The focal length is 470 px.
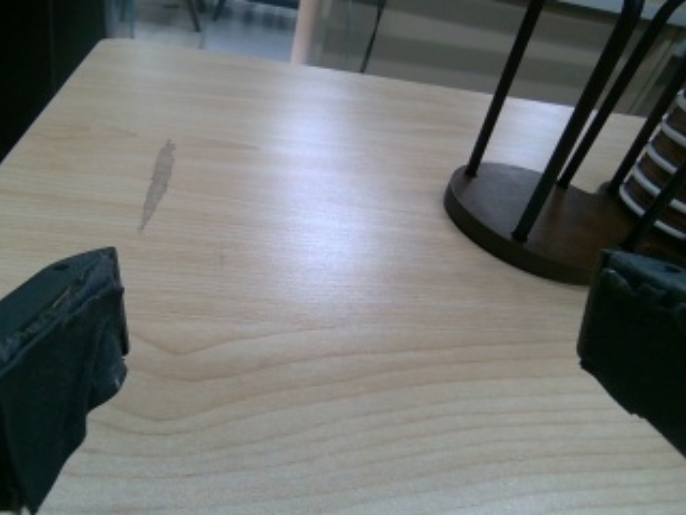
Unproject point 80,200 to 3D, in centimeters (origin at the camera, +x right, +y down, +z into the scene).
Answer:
(-12.0, -2.6, 20.3)

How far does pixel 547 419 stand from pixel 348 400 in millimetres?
71

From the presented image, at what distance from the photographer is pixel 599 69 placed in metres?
0.193

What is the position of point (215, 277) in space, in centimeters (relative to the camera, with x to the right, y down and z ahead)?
(-5.1, 0.8, 18.3)

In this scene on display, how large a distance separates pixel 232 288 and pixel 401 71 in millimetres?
1508

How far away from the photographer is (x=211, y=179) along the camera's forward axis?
0.243 meters

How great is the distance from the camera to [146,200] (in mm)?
213

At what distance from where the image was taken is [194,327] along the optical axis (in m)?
0.161

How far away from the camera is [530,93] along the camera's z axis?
1688 mm

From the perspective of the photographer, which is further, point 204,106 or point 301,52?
point 301,52

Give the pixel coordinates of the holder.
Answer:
(547,202)

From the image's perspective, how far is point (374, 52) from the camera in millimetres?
1477

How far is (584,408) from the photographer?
6.87 inches

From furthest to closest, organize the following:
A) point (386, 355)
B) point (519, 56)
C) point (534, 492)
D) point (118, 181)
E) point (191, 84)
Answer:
point (191, 84)
point (519, 56)
point (118, 181)
point (386, 355)
point (534, 492)

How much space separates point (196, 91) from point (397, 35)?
4.235 feet

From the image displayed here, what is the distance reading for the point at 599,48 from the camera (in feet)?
5.367

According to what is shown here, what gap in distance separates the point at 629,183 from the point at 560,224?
70mm

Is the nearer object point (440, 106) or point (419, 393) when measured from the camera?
point (419, 393)
